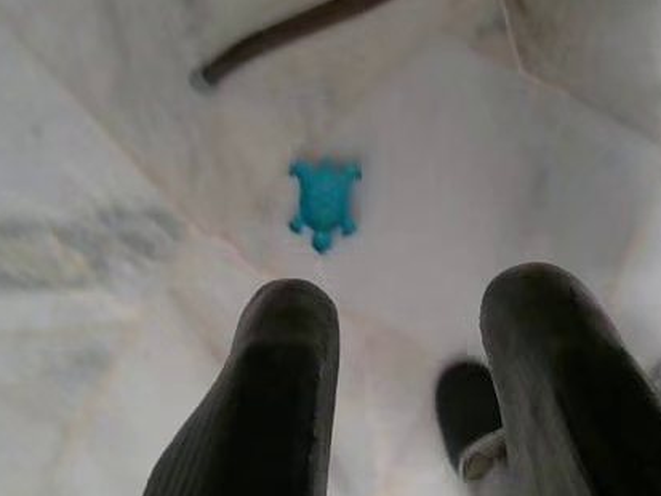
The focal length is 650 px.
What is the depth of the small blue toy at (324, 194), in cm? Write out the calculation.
True size ≈ 9.7 cm
Edges: (324, 157), (324, 253)
Size in the image = 253 − 157 = 96 px
Distance from the camera = focal length × true size ÷ size in the image = 650 × 9.7 ÷ 96 = 65.7 cm
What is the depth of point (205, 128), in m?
0.662
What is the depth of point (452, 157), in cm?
64.5
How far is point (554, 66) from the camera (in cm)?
64.1
